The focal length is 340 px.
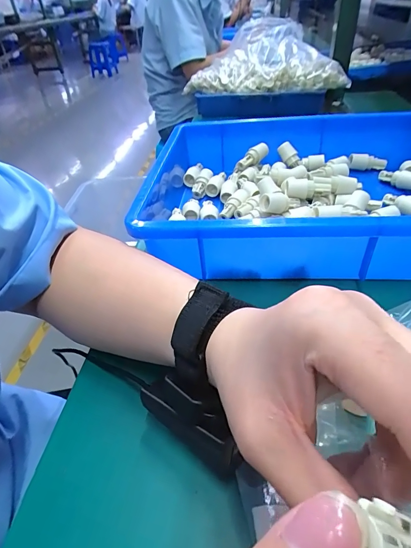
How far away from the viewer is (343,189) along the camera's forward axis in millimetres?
402

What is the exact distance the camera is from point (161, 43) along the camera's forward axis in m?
1.276

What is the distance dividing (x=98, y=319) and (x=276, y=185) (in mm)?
272

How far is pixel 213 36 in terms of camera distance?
1533 millimetres

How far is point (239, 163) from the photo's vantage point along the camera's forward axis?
48.4cm

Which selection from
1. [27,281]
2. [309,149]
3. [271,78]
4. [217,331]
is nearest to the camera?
[217,331]

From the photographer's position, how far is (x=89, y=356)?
0.915 feet

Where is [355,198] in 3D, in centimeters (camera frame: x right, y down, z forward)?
(17.3, -8.7, 38.6)

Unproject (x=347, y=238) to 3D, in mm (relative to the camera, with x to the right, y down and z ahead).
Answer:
(116, -29, 273)

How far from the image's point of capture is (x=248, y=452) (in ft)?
0.403

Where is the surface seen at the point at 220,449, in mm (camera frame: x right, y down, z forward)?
(8, 93, 178)

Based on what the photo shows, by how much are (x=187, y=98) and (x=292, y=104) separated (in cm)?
46.3

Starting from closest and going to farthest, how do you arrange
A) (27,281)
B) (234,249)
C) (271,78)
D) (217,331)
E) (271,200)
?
(217,331) → (27,281) → (234,249) → (271,200) → (271,78)

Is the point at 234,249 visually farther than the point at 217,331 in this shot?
Yes

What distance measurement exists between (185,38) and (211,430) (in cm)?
138.4

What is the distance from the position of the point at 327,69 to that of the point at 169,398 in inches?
31.06

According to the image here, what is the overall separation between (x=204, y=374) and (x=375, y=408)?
107mm

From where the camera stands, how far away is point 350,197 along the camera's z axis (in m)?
0.398

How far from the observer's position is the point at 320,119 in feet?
1.569

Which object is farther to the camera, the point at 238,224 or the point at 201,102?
the point at 201,102

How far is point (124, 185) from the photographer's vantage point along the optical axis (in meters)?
1.455

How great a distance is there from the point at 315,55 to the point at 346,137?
461 millimetres

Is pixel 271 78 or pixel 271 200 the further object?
pixel 271 78
